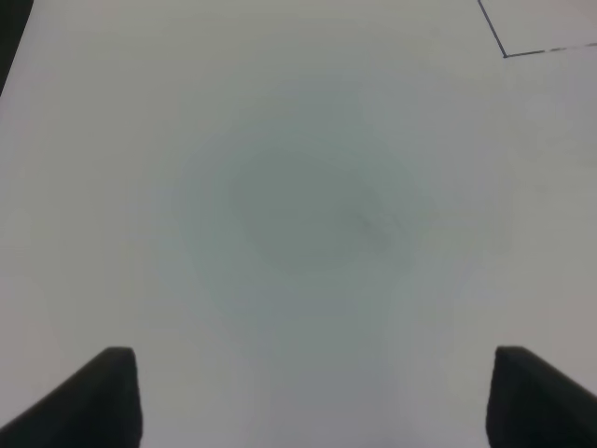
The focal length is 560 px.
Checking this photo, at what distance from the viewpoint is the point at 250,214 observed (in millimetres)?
402

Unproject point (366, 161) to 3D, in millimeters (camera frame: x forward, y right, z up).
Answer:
(420, 46, 49)

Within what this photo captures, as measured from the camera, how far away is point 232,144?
436mm

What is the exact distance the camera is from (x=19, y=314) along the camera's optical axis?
1.211 ft

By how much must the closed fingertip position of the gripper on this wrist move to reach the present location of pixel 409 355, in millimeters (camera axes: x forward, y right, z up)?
(220, 61, -47)

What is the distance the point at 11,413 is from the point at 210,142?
22.6 cm

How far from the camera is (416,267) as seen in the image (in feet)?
1.227

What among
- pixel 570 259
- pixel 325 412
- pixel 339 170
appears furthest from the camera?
pixel 339 170

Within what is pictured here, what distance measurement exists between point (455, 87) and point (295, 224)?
0.177 m

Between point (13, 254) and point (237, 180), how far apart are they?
16.2cm

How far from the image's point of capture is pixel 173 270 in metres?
0.381

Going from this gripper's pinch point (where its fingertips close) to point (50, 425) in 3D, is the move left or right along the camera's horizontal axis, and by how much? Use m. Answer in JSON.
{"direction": "left", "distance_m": 0.042}

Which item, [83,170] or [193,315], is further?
[83,170]

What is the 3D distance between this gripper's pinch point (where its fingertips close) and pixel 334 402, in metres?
0.220

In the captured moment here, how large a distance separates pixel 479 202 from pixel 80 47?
0.366 metres

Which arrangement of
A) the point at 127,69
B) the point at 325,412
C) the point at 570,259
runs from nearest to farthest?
the point at 325,412 < the point at 570,259 < the point at 127,69

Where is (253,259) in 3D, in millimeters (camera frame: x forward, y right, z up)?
(383, -34, -22)

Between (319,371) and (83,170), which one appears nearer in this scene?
(319,371)

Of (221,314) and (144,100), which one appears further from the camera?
(144,100)

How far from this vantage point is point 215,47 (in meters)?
0.494

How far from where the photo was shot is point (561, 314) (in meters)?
0.352

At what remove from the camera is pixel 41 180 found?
0.426 m

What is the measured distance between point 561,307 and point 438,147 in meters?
0.143

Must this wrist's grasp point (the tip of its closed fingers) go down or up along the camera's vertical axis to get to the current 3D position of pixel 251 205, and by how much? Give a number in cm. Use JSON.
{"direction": "up", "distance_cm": 4.6}

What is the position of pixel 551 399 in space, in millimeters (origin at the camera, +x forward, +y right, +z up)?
(97, 42, -29)

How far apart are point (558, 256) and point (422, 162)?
11.2cm

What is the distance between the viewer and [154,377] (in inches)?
13.56
